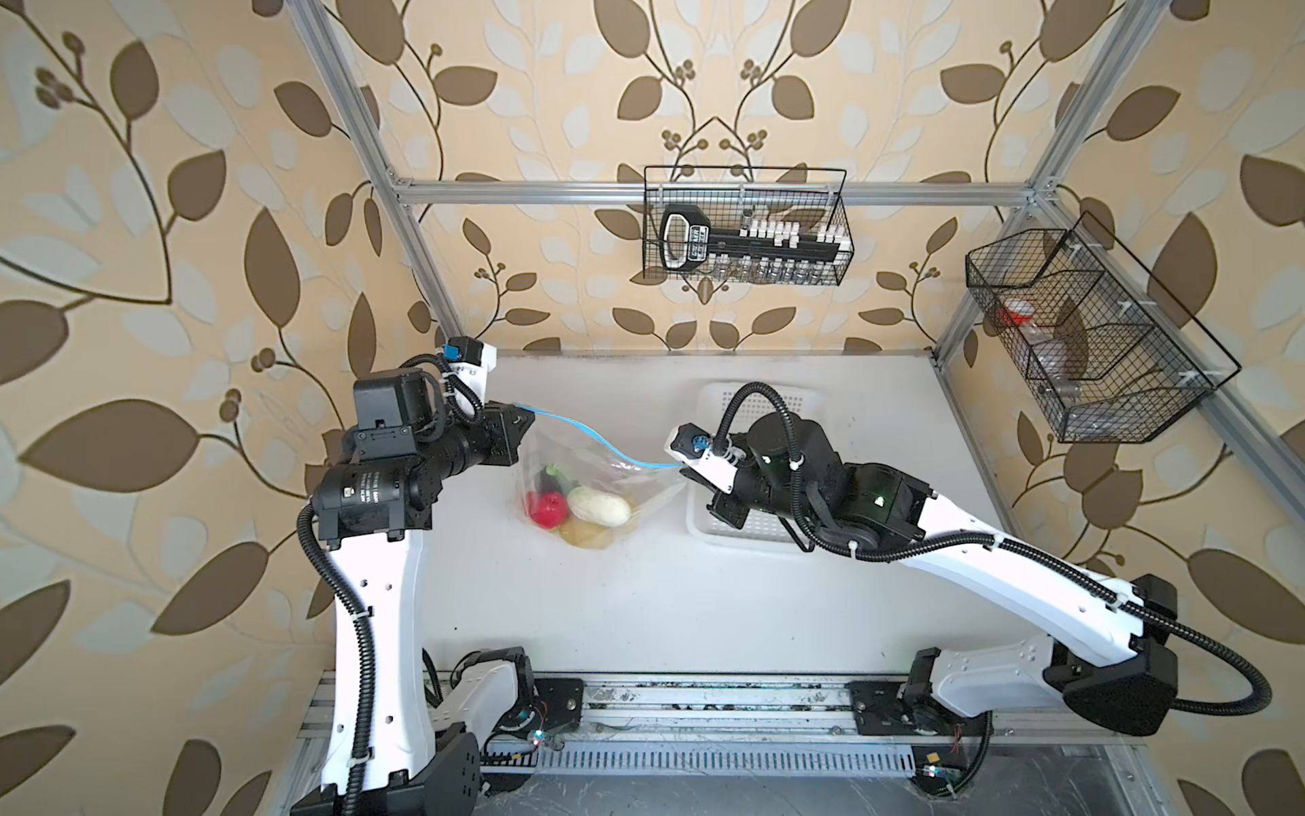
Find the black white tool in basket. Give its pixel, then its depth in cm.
(687, 243), 85.7 cm
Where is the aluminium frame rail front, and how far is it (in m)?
(620, 702), 0.762 m
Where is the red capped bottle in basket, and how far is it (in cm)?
(1018, 311), 82.1 cm
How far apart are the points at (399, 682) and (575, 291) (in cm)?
87.8
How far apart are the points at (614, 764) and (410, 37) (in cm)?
112.3
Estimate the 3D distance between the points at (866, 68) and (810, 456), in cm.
68.6
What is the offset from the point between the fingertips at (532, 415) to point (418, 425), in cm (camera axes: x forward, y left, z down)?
-17.8, 5.9, 0.5
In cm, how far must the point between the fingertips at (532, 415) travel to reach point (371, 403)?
22.8
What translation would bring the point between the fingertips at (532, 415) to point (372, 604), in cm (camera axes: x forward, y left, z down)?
-27.3, 4.7, 13.8
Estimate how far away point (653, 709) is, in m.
0.760
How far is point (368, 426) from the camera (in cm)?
44.9
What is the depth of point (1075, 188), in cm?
86.4
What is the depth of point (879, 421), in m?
1.103
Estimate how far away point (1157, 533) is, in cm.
71.6
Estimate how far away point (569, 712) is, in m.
0.742
